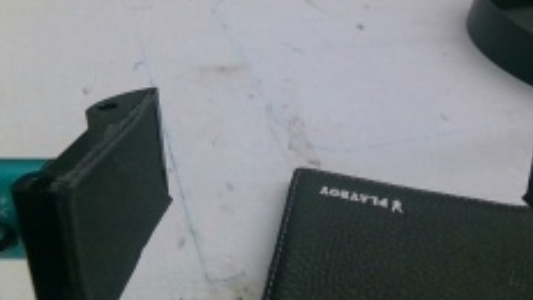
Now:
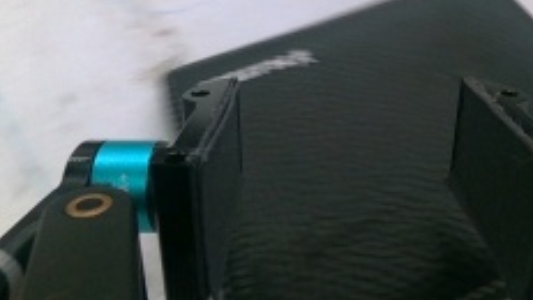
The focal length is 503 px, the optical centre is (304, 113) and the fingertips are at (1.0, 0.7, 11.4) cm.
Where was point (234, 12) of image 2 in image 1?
[369, 165]
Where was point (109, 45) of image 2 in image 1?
[269, 156]
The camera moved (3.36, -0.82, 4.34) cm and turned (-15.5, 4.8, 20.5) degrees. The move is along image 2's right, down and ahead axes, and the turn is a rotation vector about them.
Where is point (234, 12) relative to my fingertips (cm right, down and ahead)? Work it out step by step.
Match in image 1: (369, 165)
Lens distortion: small
Corrected for the turn = (369, 165) rotated by (15.5, -4.8, -20.5) degrees = (318, 12)
Parallax in x = 318 - 234 = 84 px
Pixels from centre = 318 - 304 = 14 px
Depth = (focal length * move right - pixels from centre * move ahead) / parallax = (503 * 3.36 - 14 * 4.34) / 84 = (1690.08 - 60.76) / 84 = 1629.32 / 84 = 19.4 cm
Right of the camera = (x - centre x) * depth / focal length = (234 - 304) * 19.4 / 503 = -2.7 cm
Down from the camera = (y - centre y) * depth / focal length = (12 - 113) * 19.4 / 503 = -3.9 cm
From the fingertips = (right, down, depth) - fingertips = (-2.7, -3.9, 19.4) - (1.0, 0.7, 11.4) = (-3.7, -4.6, 8.0) cm
Would closing now pinch that exact spot? no
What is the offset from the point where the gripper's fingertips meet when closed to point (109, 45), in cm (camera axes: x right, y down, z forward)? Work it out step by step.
Match in image 1: (269, 156)
Lens distortion: small
Corrected for the turn = (269, 156) rotated by (15.5, -4.8, -20.5) degrees = (220, 39)
Parallax in x = 220 - 109 = 111 px
Pixels from centre = 220 - 304 = -84 px
Depth = (focal length * move right - pixels from centre * move ahead) / parallax = (503 * 3.36 - (-84) * 4.34) / 111 = (1690.08 - (-364.56)) / 111 = 2054.64 / 111 = 18.5 cm
Right of the camera = (x - centre x) * depth / focal length = (109 - 304) * 18.5 / 503 = -7.2 cm
Down from the camera = (y - centre y) * depth / focal length = (45 - 113) * 18.5 / 503 = -2.5 cm
From the fingertips = (right, down, depth) - fingertips = (-7.2, -2.5, 18.5) - (1.0, 0.7, 11.4) = (-8.2, -3.2, 7.1) cm
Would closing now pinch that exact spot? no
